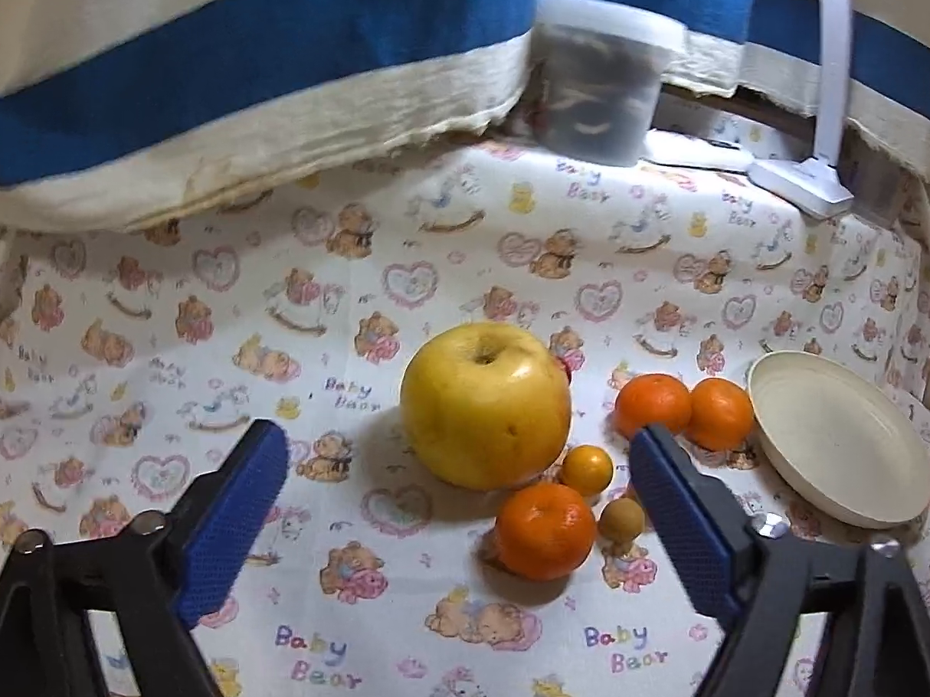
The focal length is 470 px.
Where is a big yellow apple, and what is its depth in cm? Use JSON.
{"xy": [485, 391], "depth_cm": 20.4}
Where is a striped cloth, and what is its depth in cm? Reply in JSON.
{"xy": [161, 1], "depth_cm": 16.9}
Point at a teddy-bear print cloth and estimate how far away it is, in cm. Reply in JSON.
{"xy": [106, 367], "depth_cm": 27.4}
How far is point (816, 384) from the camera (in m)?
0.320
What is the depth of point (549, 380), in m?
0.217
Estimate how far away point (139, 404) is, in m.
0.245
